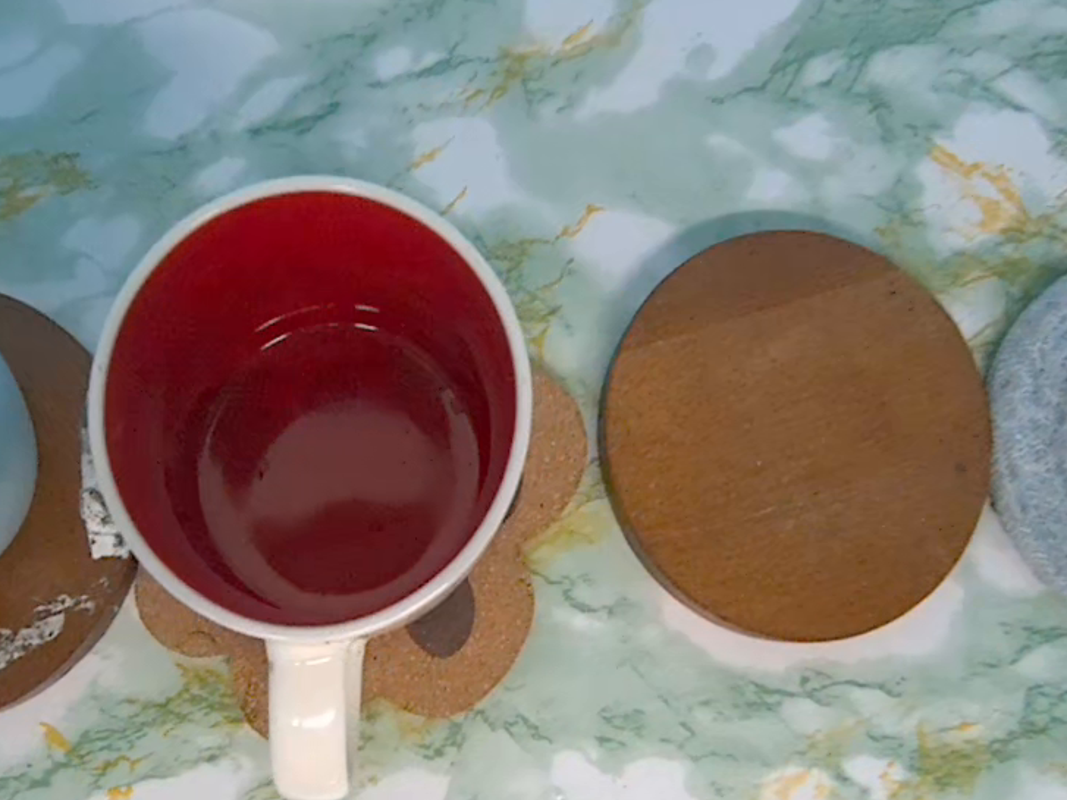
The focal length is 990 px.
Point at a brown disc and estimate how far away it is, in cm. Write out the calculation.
Position in the image: (796, 392)
Endpoints: (707, 616), (886, 259)
Apparent size = sqrt((886 - 707)^2 + (616 - 259)^2) = 399 px
Real size: about 11.0 cm
Depth = focal length * real size / apparent size = 990 * 11.0 / 399 = 27.3 cm
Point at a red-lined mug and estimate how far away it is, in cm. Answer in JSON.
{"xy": [307, 392], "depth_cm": 26.9}
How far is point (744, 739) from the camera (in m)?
0.276
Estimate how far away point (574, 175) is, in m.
0.296
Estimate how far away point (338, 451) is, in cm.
26.9
